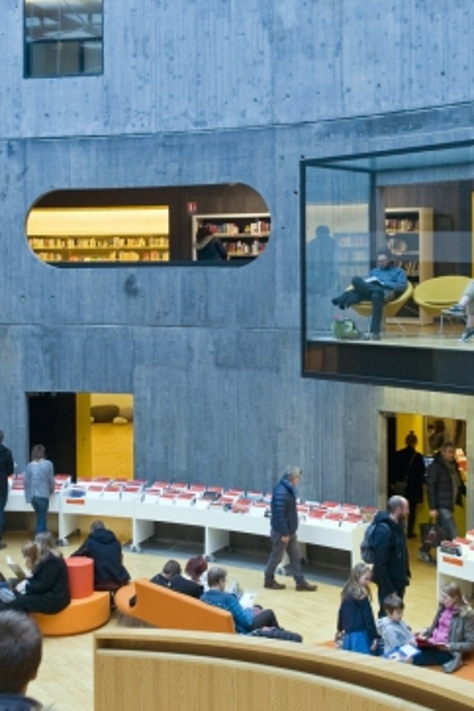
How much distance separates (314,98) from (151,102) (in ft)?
7.85

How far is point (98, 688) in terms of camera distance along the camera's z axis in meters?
8.16

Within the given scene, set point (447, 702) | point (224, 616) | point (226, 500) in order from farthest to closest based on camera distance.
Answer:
point (226, 500), point (224, 616), point (447, 702)

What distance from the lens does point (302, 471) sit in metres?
14.0

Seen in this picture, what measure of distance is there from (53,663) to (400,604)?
3.41m

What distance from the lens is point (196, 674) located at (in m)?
7.30

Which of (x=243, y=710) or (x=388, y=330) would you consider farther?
(x=388, y=330)

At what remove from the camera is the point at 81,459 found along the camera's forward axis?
17431mm

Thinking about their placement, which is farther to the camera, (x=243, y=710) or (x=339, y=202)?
(x=339, y=202)

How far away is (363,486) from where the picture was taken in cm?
1344

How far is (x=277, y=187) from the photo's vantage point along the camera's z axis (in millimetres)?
13903

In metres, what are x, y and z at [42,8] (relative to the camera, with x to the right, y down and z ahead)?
(-2.73, -4.86, 14.94)

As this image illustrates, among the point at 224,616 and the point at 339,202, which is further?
the point at 339,202

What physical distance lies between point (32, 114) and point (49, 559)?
709cm

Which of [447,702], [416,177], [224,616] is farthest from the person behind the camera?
[416,177]

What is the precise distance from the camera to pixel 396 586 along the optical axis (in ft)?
33.9

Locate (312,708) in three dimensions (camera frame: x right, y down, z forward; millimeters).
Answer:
(432, 2024, 6314)

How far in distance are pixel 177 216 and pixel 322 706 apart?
548 inches

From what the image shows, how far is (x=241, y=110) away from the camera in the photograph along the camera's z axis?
45.9 feet

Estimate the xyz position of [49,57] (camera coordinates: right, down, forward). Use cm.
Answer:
(-262, -417, 1494)

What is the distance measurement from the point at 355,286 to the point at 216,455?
409 centimetres

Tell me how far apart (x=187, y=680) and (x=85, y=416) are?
10236 mm

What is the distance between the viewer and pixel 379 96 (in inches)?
505
